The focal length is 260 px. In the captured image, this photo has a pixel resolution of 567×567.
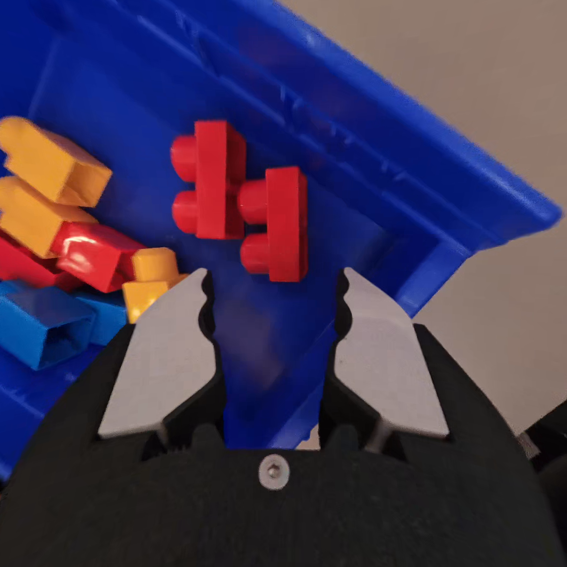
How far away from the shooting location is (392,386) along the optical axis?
2.71 inches

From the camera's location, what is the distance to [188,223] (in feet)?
0.52

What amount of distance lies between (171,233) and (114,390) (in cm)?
14.5

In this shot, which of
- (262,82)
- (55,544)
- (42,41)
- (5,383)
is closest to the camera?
(55,544)

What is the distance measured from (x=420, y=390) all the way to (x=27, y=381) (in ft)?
0.68

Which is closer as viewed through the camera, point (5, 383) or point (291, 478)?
point (291, 478)

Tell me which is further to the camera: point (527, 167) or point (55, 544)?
point (527, 167)

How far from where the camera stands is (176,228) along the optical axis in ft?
0.62

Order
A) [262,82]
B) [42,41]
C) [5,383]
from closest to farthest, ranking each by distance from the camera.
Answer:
[262,82] < [5,383] < [42,41]

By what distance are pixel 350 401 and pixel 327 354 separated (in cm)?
10.2

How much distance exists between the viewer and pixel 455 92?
0.16 metres

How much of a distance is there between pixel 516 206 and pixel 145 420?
11.4 cm

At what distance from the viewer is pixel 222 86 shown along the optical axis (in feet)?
0.43

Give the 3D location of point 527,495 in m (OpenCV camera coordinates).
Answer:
(0.046, 0.040, 0.049)

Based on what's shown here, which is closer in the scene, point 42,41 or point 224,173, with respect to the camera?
point 224,173

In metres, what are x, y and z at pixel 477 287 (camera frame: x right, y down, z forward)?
(0.128, 0.003, 0.177)

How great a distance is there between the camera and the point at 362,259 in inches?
7.06

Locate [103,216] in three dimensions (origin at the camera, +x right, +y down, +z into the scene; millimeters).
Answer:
(-135, -50, 195)

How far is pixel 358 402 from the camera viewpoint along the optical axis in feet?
0.21

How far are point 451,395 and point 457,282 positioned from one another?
0.14m

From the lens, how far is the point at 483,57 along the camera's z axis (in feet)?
0.50

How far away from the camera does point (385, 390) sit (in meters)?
0.07

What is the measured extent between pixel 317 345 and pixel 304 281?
4.7cm
